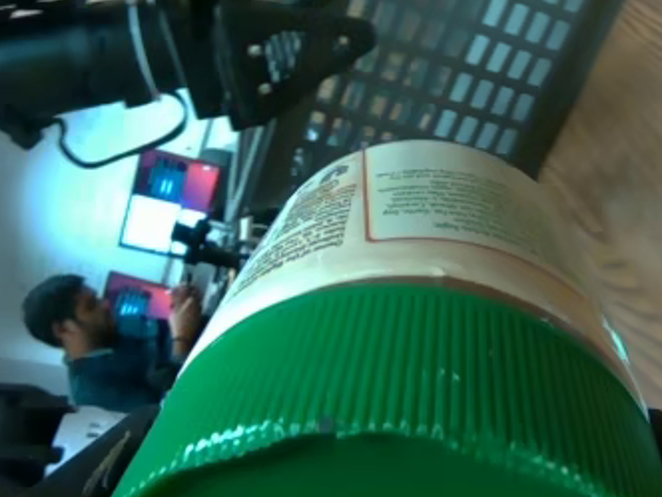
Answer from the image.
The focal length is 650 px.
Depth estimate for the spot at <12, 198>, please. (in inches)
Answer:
Around 137.0 inches.
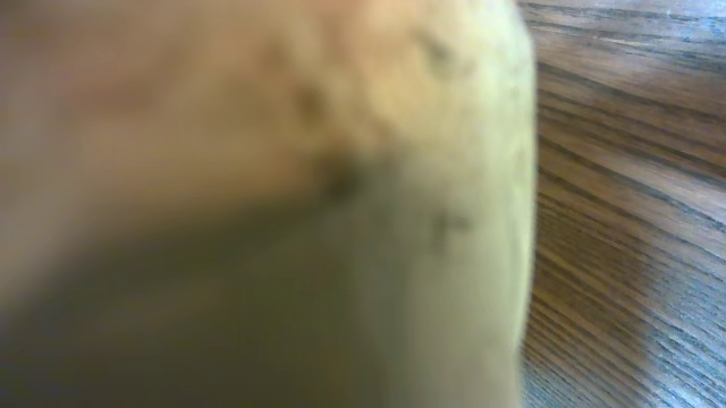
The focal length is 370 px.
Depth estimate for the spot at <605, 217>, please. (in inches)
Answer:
Around 4.7 inches.
